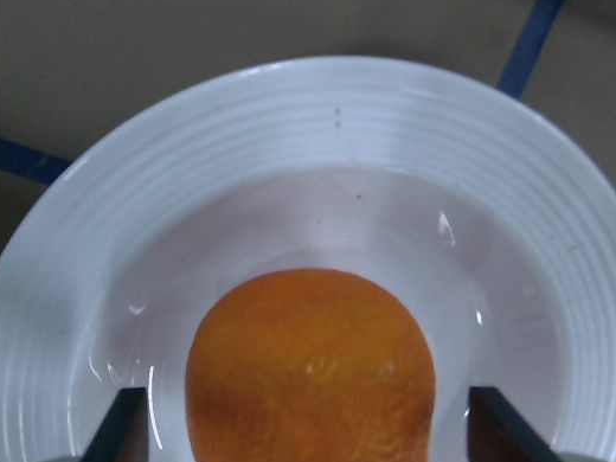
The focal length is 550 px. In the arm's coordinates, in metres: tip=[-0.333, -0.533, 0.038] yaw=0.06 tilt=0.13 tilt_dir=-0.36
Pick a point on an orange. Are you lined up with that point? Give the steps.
Orange: at (310, 382)
Where the gripper would land: (302, 404)
Gap right in the image: about -0.002 m
Gap up in the image: about 0.019 m
Image right, in the arm's axes = (cos(yaw), sin(yaw)) = (cos(0.06), sin(0.06)) = (0.998, 0.060)
Image up, in the arm's axes = (-sin(yaw), cos(yaw)) = (-0.060, 0.998)
Move = gap right * image right + gap up * image up = -0.002 * (0.998, 0.060) + 0.019 * (-0.060, 0.998) = (-0.003, 0.019) m
Target = tip + move = (-0.333, -0.533) + (-0.003, 0.019) = (-0.336, -0.514) m
Length of the move = sqrt((-0.003)^2 + 0.019^2) = 0.019 m
Lined up (within 0.02 m)? 0.019 < 0.02, so yes
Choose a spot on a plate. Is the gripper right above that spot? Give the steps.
Plate: at (400, 174)
Where the gripper would land: (302, 404)
Gap right in the image: about 0.034 m
Gap up in the image: about 0.065 m
Image right, in the arm's axes = (cos(yaw), sin(yaw)) = (cos(0.06), sin(0.06)) = (0.998, 0.060)
Image up, in the arm's axes = (-sin(yaw), cos(yaw)) = (-0.060, 0.998)
Move = gap right * image right + gap up * image up = 0.034 * (0.998, 0.060) + 0.065 * (-0.060, 0.998) = (0.030, 0.067) m
Target = tip + move = (-0.333, -0.533) + (0.030, 0.067) = (-0.303, -0.466) m
Length of the move = sqrt(0.030^2 + 0.067^2) = 0.073 m
Lined up (within 0.02 m)? 0.073 >= 0.02, so no
